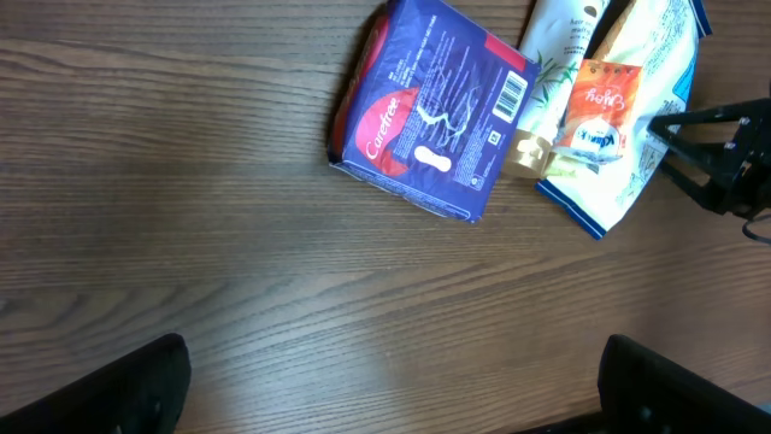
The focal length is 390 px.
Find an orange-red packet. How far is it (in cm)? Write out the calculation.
Position in the image: (595, 133)
Edges: (586, 160), (616, 64)
Span in pixels = sqrt((616 - 586)^2 + (160 - 64)^2) = 101 px
Actual span: about 7.7 cm
Distance = focal length * actual span / span in pixels = 390 * 7.7 / 101 = 29.7 cm
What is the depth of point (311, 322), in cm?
32.8
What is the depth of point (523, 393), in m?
0.428
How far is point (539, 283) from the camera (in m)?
0.400
